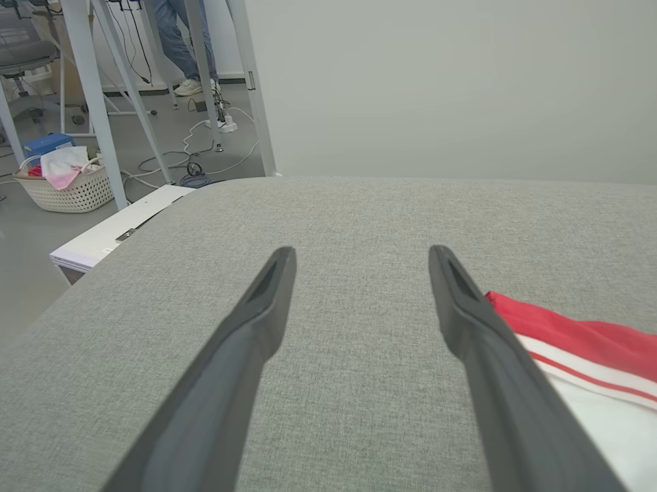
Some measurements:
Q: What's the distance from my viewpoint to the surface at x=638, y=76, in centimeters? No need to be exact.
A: That's 49 cm.
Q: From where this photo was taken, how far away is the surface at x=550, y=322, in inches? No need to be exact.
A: 8 in from the camera.
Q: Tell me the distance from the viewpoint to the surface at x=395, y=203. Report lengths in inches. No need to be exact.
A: It's roughly 15 in from the lens.
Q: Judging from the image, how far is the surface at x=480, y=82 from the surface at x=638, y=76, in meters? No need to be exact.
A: Roughly 0.25 m in a straight line.
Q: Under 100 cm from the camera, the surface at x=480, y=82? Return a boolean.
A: True
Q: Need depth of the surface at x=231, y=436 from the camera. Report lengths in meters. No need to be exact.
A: 0.07 m.
